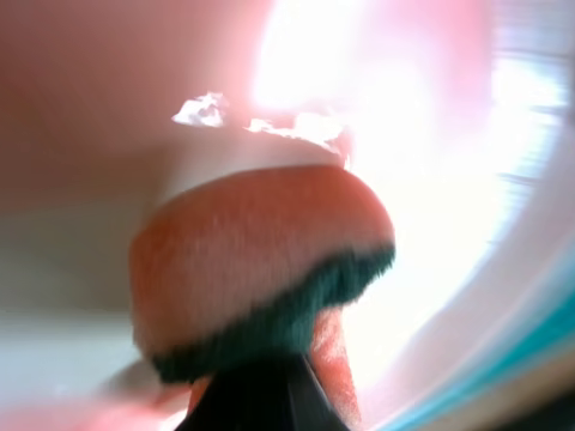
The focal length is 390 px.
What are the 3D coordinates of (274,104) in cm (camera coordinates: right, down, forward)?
(-0.3, -2.2, 7.6)

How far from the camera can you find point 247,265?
80 mm

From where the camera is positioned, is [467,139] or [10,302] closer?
[10,302]

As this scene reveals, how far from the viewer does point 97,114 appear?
0.063m

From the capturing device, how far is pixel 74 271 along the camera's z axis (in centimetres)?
7.9

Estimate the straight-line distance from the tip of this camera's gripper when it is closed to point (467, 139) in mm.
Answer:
74

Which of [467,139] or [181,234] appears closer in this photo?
[181,234]

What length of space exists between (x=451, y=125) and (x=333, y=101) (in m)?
0.033

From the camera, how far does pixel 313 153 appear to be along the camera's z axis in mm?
84

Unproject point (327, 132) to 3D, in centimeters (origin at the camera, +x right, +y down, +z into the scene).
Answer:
(0.8, -1.7, 8.3)

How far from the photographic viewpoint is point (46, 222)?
71mm

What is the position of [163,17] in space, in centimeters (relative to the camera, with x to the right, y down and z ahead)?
(-1.9, -3.0, 5.8)

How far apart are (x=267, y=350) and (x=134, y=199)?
0.041m

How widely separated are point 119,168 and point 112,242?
17mm

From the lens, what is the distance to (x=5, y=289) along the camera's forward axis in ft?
0.246

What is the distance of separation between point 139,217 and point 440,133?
0.071 metres

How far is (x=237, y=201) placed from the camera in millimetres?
80

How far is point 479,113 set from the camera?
0.096 meters

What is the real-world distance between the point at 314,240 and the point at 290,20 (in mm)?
43

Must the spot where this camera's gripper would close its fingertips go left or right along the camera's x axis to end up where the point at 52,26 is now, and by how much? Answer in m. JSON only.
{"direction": "left", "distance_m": 0.027}

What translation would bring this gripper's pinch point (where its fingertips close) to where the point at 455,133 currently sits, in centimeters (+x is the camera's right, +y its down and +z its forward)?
(4.8, -5.4, 0.2)

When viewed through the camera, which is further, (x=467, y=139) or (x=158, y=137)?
(x=467, y=139)

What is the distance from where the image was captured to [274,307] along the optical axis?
81mm
